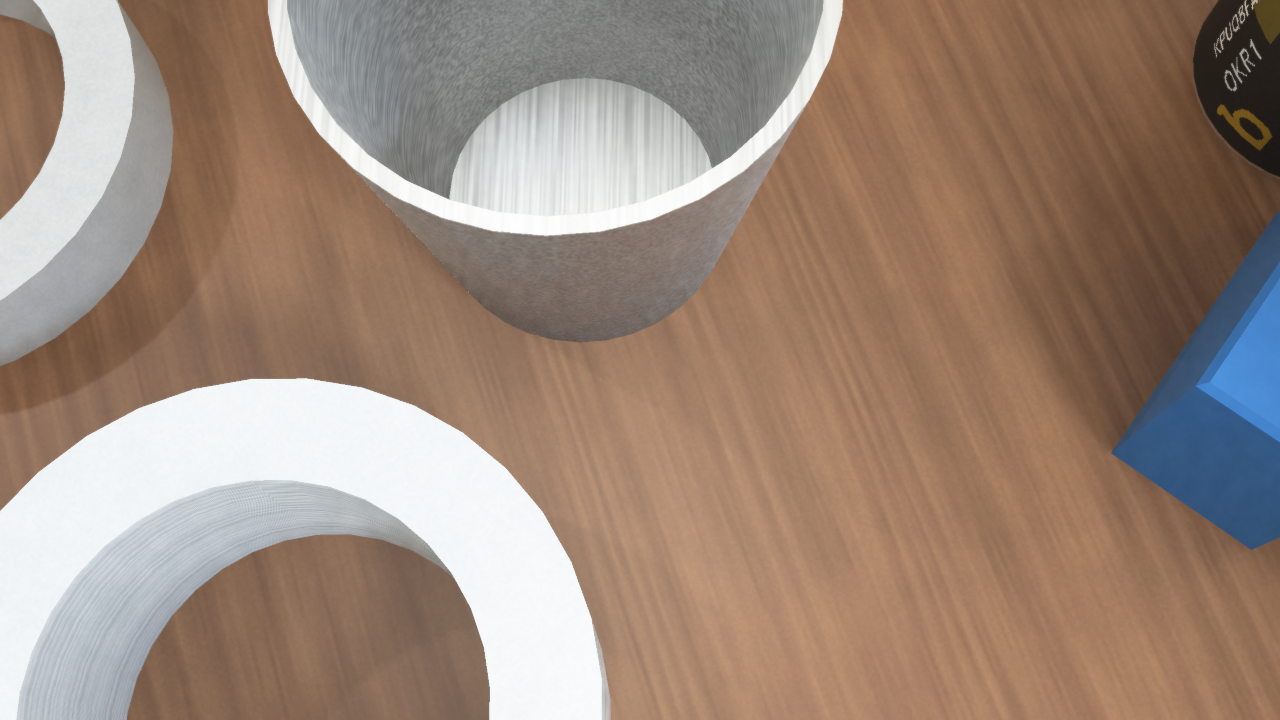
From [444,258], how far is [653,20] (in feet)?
0.241

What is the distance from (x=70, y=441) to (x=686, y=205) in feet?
0.503

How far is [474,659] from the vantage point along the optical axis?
27.2 centimetres

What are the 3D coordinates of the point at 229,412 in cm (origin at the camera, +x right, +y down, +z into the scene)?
(-7.0, 0.9, 23.8)

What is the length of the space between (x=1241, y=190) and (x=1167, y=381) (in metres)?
0.055

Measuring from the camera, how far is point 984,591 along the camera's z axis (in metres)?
0.275

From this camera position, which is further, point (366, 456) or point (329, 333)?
point (329, 333)

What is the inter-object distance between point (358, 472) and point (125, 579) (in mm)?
49

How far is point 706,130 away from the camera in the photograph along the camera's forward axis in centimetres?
29.6

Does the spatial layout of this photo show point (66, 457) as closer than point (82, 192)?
Yes

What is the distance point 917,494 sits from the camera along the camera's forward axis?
281mm

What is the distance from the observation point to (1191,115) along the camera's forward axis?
1.006ft

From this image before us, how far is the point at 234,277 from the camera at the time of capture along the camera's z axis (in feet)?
0.976

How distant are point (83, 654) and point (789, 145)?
0.175 meters

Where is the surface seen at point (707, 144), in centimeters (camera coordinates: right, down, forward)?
(1.4, -4.6, 29.9)

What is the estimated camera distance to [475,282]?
0.255 metres

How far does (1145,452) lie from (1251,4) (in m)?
0.091

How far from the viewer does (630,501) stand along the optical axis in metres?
0.281

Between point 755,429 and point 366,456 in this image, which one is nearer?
point 366,456

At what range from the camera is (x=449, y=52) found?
0.280 meters

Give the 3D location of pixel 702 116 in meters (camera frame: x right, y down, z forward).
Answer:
(0.013, -0.052, 0.295)
